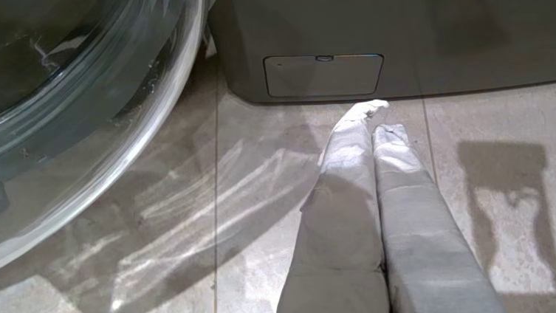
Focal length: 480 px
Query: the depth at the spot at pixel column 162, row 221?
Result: 73.6 cm.
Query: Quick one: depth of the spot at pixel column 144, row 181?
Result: 76.4 cm.
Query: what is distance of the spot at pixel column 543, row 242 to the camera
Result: 68.5 cm.
